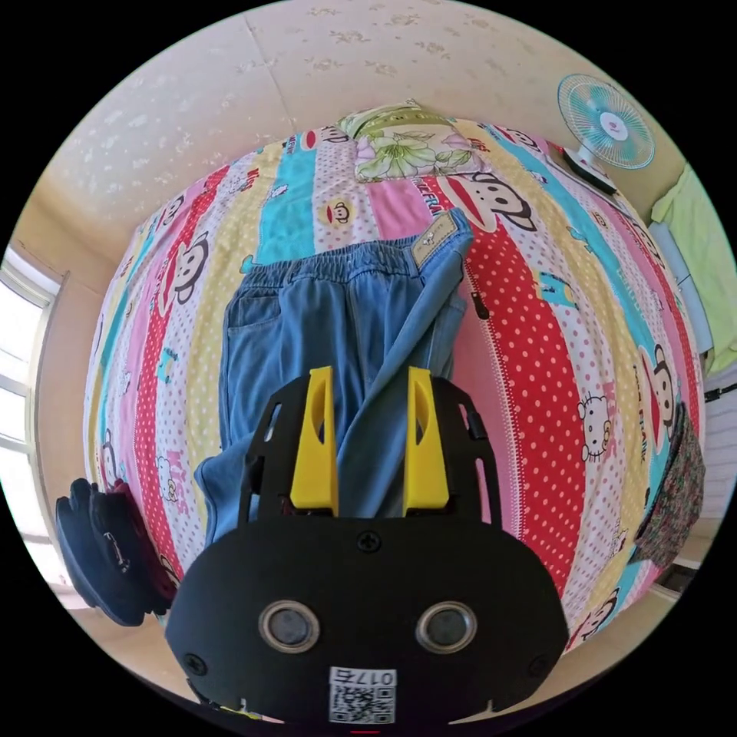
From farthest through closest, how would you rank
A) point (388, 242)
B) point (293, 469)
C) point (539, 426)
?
point (388, 242)
point (539, 426)
point (293, 469)

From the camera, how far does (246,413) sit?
9.25 inches

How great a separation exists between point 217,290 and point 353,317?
25.6cm

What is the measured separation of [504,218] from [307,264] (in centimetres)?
33.4

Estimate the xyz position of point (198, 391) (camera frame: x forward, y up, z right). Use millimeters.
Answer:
(259, -23, -250)

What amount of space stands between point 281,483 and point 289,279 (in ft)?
0.892

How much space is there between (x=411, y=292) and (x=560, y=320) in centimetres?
20.7

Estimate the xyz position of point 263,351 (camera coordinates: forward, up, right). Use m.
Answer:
(0.251, 0.031, -0.132)

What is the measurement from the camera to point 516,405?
8.23 inches

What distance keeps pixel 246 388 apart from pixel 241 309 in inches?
4.39

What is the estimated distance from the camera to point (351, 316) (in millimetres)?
246

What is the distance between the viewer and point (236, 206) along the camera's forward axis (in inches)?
13.99

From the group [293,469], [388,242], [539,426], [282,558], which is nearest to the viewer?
[282,558]

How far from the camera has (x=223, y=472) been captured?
200 mm

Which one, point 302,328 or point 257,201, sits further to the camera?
point 257,201

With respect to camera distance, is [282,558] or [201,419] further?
[201,419]

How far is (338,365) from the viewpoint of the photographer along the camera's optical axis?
23.2 cm

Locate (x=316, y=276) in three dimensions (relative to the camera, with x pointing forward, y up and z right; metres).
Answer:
(0.259, 0.130, -0.068)

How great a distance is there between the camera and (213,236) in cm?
33.6

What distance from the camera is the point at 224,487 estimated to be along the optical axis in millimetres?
201

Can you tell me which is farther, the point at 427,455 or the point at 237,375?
the point at 237,375

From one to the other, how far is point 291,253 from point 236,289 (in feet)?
0.343

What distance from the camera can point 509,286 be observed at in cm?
23.9
